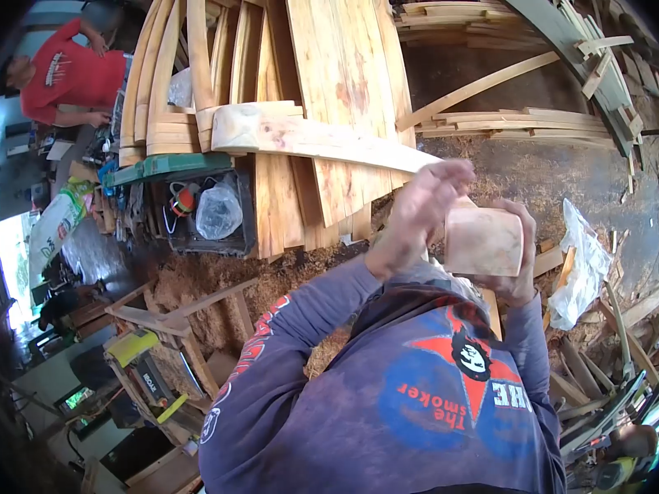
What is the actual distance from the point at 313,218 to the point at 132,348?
1.32 m

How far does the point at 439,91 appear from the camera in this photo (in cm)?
112.3

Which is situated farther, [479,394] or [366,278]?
[366,278]

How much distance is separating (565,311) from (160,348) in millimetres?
2317

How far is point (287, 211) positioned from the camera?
2.604 ft

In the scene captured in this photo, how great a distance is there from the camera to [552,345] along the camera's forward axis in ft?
3.79

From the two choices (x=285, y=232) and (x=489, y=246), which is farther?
(x=285, y=232)

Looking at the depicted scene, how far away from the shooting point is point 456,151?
1.16 m

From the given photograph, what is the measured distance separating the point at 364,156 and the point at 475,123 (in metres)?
0.51

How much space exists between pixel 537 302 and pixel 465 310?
13.1 centimetres

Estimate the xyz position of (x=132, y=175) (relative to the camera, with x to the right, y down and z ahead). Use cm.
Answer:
(-43.4, -16.0, 41.6)

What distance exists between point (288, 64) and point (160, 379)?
1.78 meters

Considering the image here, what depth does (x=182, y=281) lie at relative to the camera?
1.98 m

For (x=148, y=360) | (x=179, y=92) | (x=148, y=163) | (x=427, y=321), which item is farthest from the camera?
(x=148, y=360)

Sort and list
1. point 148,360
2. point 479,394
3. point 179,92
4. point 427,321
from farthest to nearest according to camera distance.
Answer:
point 148,360
point 179,92
point 427,321
point 479,394

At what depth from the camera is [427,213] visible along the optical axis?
227 millimetres

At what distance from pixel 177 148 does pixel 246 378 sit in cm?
54.5

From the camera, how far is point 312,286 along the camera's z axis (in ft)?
1.12

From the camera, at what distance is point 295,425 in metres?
0.17

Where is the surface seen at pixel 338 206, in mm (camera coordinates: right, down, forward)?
(29, -130, 808)

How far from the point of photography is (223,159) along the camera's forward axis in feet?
2.04

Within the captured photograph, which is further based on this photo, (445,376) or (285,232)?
(285,232)

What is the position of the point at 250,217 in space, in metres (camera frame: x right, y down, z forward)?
(-0.228, -0.086, 0.702)
